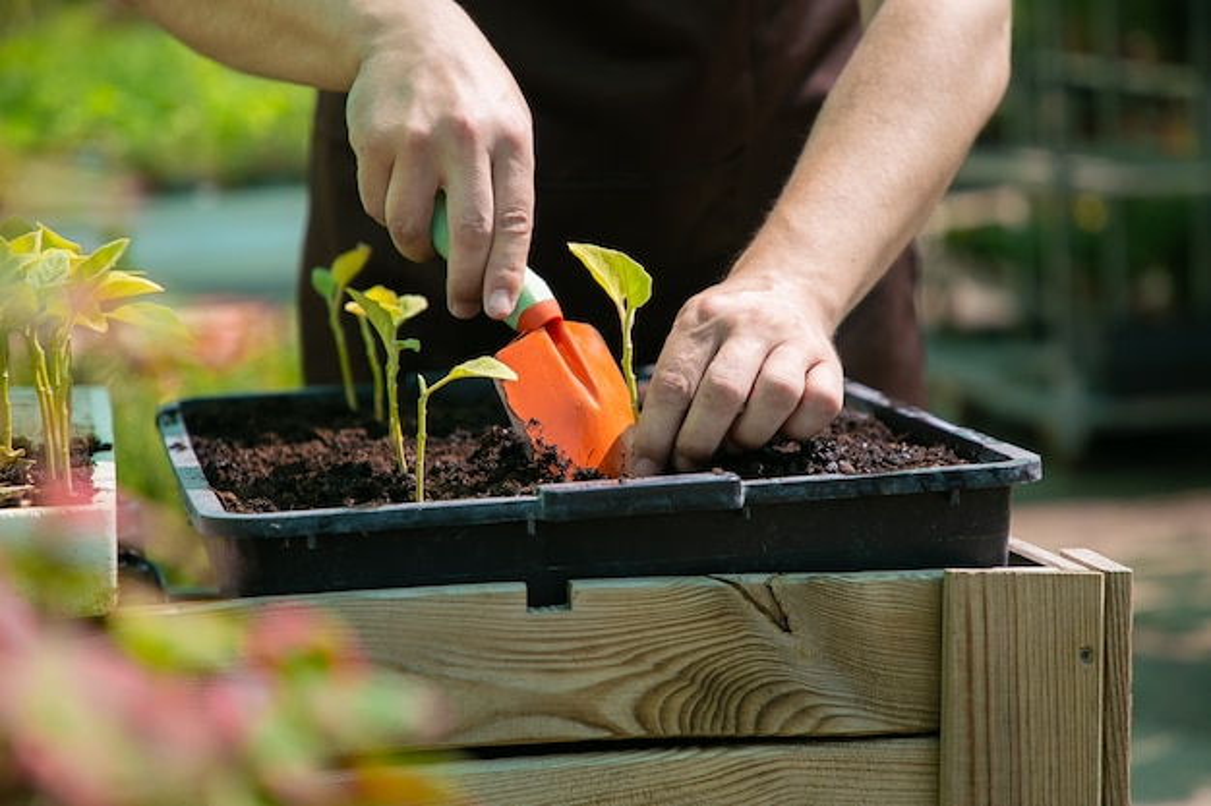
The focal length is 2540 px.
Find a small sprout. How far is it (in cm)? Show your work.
Position in the image: (387, 333)
Opposite edges: (383, 287), (403, 472)
Apparent size = √((403 - 383)² + (472 - 287)²) = 186 px
Real size ≈ 9.6 cm
Distance from the camera = focal length · real size / apparent size = 2540 · 9.6 / 186 = 131.1 cm
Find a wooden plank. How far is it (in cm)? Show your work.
Position in the image: (664, 654)
Opposite edges: (182, 613), (937, 660)
Apparent size = √((937 - 182)² + (660 - 613)²) = 756 px
Real size ≈ 34.9 cm
Distance from the camera = focal length · real size / apparent size = 2540 · 34.9 / 756 = 117.3 cm
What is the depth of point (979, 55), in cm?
142.9
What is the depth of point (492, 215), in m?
1.25
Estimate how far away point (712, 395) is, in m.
1.22
